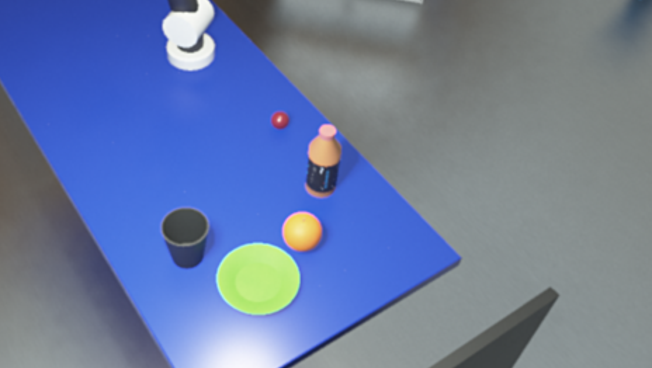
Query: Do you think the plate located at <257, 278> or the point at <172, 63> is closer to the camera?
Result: The plate located at <257, 278>.
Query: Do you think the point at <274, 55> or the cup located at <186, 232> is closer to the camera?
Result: The cup located at <186, 232>.
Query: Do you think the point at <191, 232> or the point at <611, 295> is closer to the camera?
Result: The point at <191, 232>.
